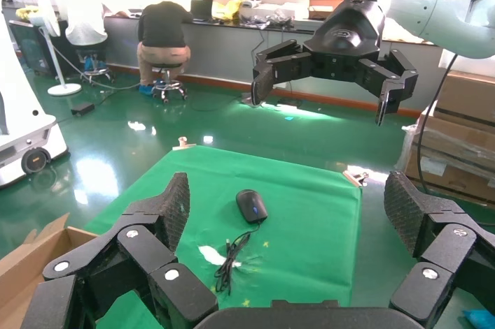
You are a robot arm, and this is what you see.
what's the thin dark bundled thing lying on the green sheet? It's a black cable, gathered into a bundle.
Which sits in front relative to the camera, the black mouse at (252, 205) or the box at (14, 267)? The box
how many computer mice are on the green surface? Just one
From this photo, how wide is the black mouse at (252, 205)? 5.7 cm
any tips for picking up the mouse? Grip it gently across its sides and lift slowly, watching that the attached cable doesn't snag.
